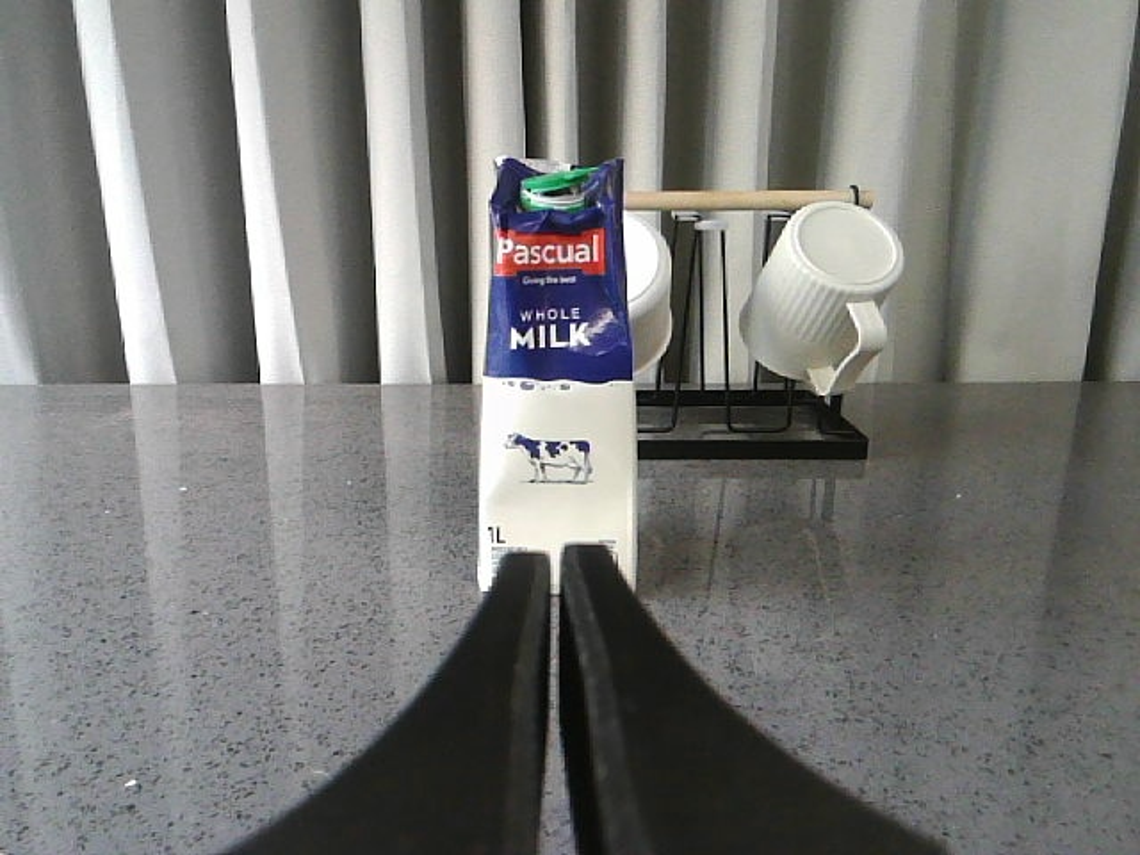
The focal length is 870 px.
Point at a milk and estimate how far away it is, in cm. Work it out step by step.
Pixel: (556, 382)
Endpoints: (483, 374), (633, 374)
Apparent size = 633 - 483 = 150 px
Actual size ~ 6.5 cm
Distance from the camera = focal length * actual size / apparent size = 870 * 6.5 / 150 = 37.7 cm
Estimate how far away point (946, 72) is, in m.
0.74
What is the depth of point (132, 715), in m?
0.34
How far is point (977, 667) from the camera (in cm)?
36.4
